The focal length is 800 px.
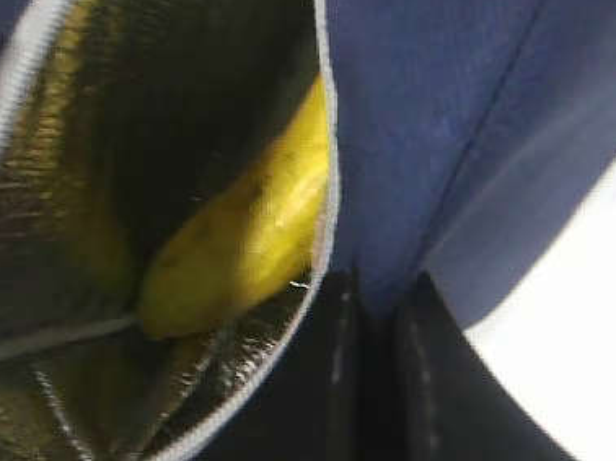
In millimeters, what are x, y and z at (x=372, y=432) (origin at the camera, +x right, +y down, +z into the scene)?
(9, 28, 112)

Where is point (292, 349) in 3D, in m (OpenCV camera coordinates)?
(-0.002, 0.014, 0.096)

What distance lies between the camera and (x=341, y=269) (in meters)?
0.118

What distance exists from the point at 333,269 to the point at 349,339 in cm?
2.2

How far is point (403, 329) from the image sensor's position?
0.099 metres

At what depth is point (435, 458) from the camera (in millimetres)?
74

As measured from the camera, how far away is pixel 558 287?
329 mm

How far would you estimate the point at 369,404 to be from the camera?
0.111m

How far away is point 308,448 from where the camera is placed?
0.076 meters

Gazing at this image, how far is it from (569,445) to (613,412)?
0.023 m

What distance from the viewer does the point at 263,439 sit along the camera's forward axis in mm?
79

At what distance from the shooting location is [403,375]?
9.1 cm

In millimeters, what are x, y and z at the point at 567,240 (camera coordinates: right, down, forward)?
(108, 4, 327)

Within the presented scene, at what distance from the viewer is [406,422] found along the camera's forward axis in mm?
85
